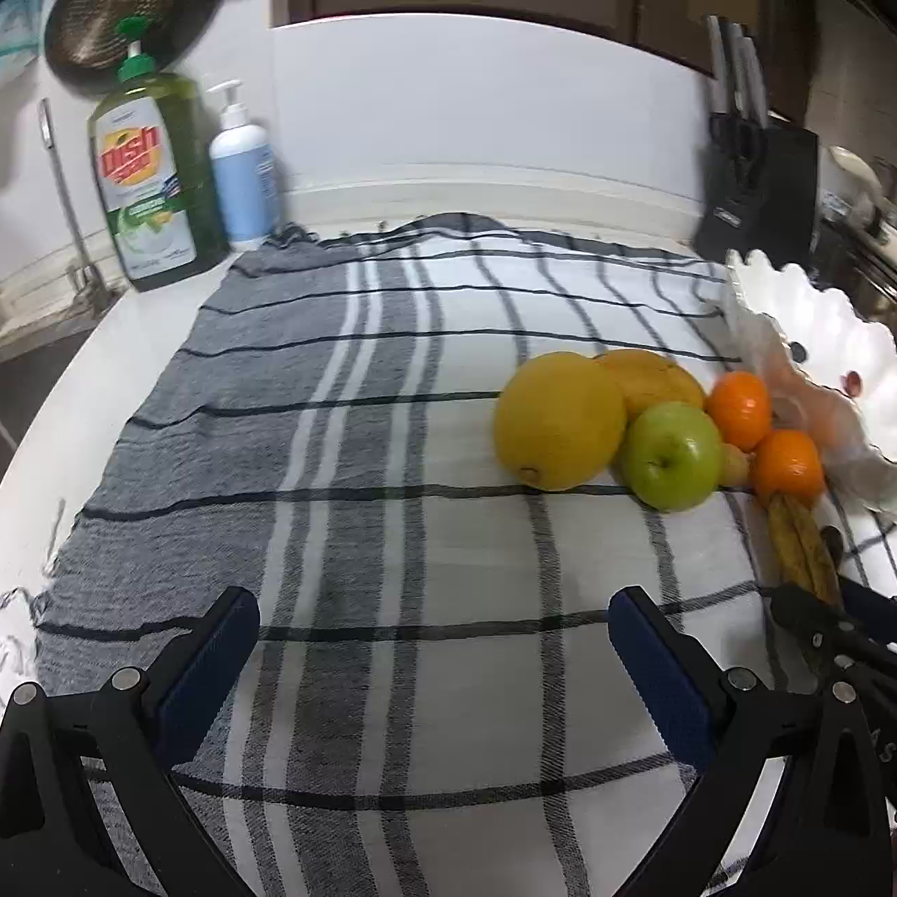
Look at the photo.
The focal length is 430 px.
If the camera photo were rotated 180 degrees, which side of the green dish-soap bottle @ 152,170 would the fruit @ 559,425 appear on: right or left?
left

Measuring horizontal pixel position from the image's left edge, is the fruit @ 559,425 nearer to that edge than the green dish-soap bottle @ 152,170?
no

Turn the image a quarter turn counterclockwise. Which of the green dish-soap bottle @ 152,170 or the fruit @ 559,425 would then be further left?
the green dish-soap bottle

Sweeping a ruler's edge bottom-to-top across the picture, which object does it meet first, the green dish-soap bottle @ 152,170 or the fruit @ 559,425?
the fruit

